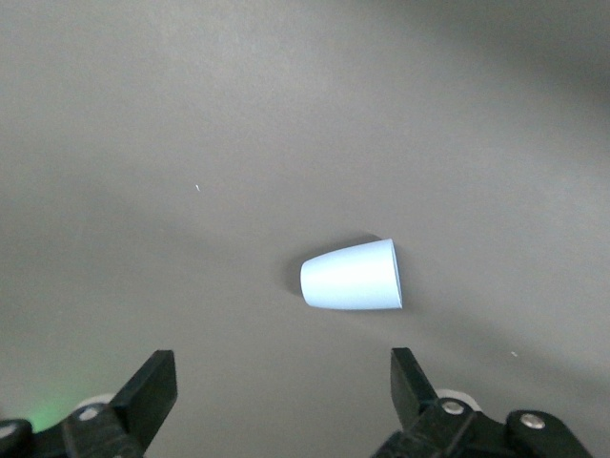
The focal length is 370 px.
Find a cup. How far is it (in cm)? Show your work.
Location: (355, 277)
Opposite edges: (301, 286), (397, 273)
Size in pixels = √((397 - 301)² + (286 - 273)²) = 97 px
Actual size ≈ 10.7 cm
Distance from the camera = focal length × actual size / size in pixels = 370 × 10.7 / 97 = 40.8 cm
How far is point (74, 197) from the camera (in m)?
0.493
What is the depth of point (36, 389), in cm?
55.4
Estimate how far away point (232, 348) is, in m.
0.499
